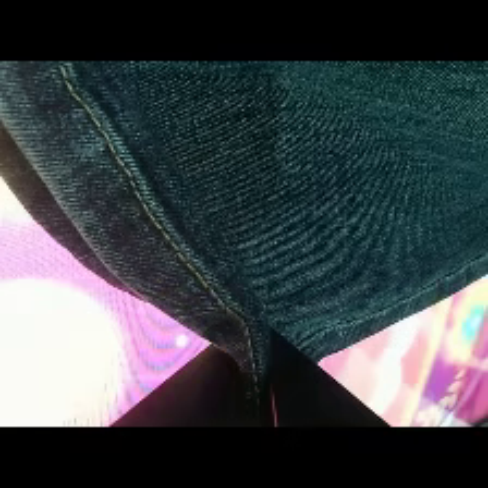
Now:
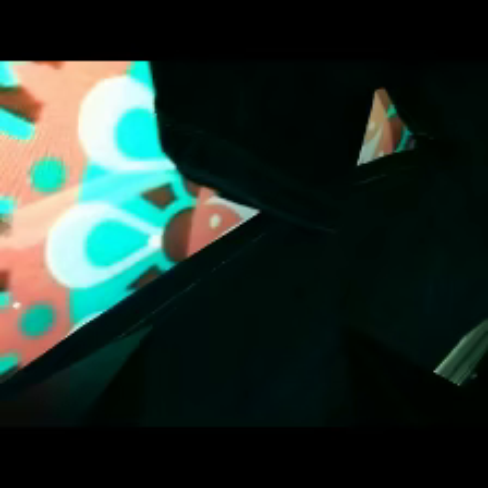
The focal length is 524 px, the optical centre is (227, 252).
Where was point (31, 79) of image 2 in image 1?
out of view
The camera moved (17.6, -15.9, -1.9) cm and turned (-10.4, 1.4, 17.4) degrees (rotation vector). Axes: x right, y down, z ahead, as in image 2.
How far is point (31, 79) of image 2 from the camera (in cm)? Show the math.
Match in image 1: out of view, so can't triangulate
Depth by eye ≈ 18.4 cm
